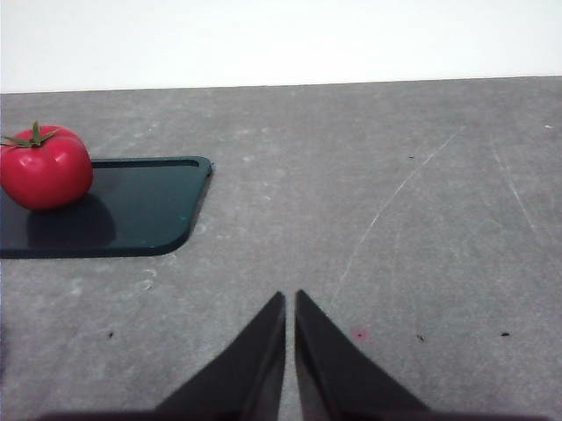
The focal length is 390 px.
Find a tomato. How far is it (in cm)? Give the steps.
Pixel: (46, 164)
Edge pixels: (46, 125), (46, 209)
Apparent size = 209 - 125 = 84 px
True size ≈ 7.7 cm
Distance = focal length * true size / apparent size = 390 * 7.7 / 84 = 35.8 cm
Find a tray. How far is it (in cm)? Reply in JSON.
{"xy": [139, 208], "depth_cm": 36.9}
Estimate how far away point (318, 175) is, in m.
0.418
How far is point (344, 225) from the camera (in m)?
0.344
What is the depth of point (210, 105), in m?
0.610
